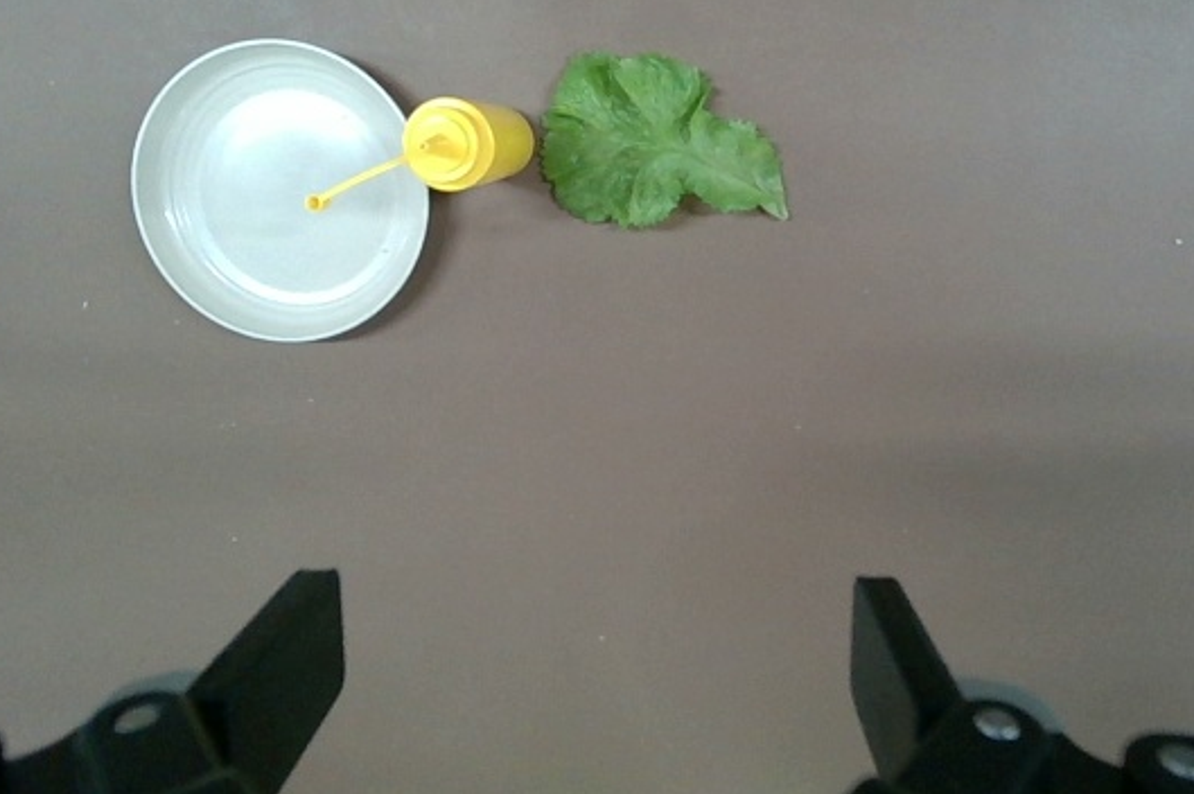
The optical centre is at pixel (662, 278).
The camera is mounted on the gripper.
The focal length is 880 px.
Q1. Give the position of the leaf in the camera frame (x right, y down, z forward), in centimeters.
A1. (-1.8, -9.0, 57.1)

